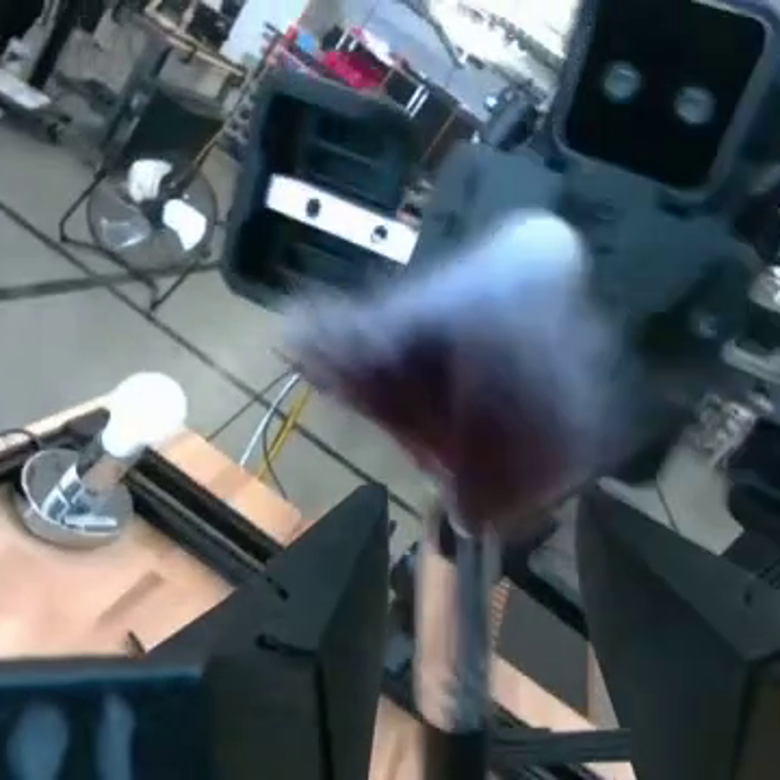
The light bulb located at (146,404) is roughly 0.073 m across.
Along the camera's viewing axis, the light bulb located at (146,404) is 0.556 m out.
